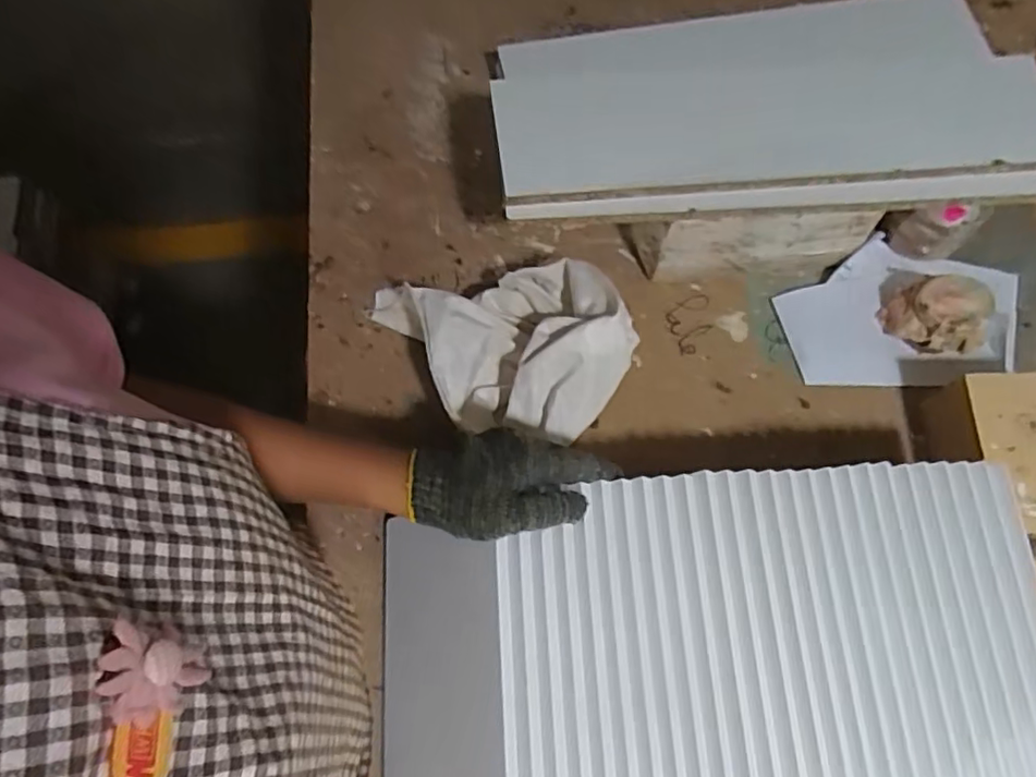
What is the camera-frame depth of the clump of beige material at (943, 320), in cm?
65.9
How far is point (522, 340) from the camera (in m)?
0.576
